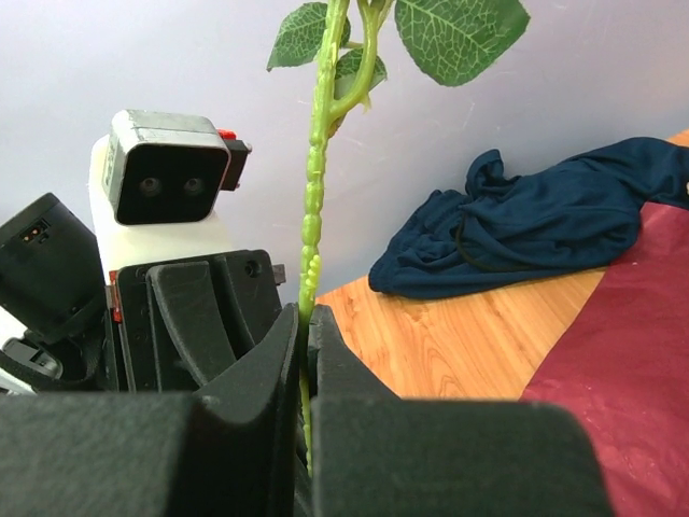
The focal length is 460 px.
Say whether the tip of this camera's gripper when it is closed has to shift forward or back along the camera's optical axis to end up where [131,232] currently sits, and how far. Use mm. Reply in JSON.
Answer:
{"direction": "forward", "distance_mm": 38}

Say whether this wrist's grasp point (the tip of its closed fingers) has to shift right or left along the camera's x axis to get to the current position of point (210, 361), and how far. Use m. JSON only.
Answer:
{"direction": "left", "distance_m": 0.037}

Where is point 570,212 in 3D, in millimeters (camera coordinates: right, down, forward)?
(245, -50, 511)

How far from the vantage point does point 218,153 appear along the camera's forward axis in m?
0.18

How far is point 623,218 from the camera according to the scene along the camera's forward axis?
1.586 feet

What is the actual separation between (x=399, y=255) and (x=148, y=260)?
43.2cm

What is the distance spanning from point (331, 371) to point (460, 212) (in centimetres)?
55.1

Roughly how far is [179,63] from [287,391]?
1.779 feet

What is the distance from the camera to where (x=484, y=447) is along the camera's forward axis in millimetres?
32

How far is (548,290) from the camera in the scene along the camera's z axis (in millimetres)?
513

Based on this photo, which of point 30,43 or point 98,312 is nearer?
point 98,312

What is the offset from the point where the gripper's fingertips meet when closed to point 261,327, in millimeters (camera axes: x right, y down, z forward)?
(-22, 9, 33)

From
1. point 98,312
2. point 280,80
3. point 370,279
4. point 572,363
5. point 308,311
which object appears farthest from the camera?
point 370,279

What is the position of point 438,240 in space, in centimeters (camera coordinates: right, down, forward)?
(12.1, -2.3, 60.3)

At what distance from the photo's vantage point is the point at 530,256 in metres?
0.53

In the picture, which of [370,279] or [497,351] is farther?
[370,279]

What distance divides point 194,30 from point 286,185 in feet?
0.70

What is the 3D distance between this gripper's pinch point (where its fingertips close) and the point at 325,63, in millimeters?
77

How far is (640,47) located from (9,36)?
740mm

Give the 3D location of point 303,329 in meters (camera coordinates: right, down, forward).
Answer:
(-0.011, 0.018, 0.120)

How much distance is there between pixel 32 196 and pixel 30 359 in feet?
1.30

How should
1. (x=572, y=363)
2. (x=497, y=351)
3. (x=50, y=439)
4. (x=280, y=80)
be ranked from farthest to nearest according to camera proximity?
1. (x=280, y=80)
2. (x=497, y=351)
3. (x=572, y=363)
4. (x=50, y=439)

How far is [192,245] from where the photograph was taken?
196mm

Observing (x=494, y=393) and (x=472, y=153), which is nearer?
(x=494, y=393)

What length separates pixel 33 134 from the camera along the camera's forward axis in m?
0.54

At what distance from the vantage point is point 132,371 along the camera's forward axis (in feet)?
0.56

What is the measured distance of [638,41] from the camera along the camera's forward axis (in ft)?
1.90
